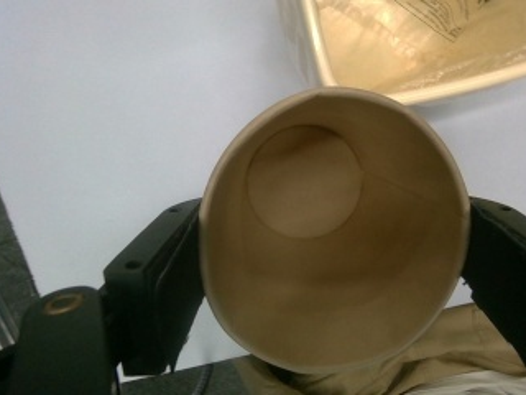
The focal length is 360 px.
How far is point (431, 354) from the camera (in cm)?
51.0
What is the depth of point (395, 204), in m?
0.14
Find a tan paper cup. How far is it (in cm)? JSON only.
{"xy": [332, 214], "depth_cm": 17.6}
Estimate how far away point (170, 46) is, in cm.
32.5
